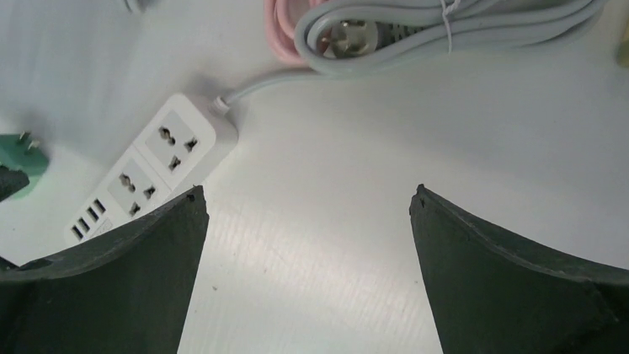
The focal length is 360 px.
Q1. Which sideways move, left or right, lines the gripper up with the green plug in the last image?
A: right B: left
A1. B

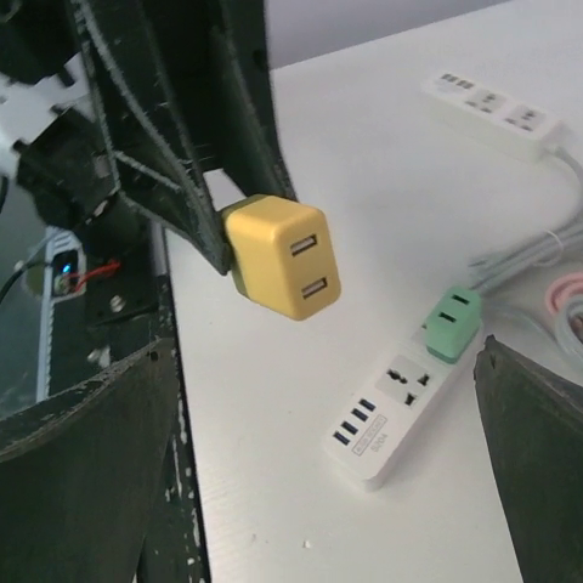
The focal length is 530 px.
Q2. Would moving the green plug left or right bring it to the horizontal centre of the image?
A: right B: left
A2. B

